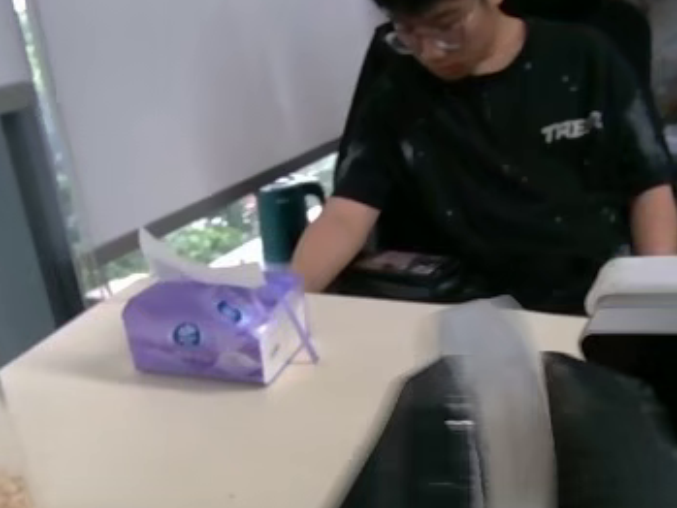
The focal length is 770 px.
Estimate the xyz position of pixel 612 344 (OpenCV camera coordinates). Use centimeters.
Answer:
(6.6, 2.2, 17.7)

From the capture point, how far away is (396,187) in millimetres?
1160

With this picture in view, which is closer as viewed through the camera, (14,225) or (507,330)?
(507,330)

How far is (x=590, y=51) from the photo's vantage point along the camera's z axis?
111.4 centimetres

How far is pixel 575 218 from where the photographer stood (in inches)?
42.18

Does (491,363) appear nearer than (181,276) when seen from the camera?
Yes

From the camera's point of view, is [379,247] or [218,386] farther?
[379,247]

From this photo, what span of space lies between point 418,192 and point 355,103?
220 mm

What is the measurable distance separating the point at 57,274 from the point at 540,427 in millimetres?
1032

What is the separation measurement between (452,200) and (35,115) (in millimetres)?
549

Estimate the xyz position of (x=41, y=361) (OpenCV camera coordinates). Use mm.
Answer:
(-242, 90, 652)

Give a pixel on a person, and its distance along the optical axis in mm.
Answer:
[499,144], 1105 mm

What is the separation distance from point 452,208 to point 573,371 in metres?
1.034

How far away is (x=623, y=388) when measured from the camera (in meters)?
0.084

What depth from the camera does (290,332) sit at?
2.051 ft

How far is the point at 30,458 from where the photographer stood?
52.6cm

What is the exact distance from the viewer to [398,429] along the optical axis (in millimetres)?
79

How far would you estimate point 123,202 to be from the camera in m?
1.096
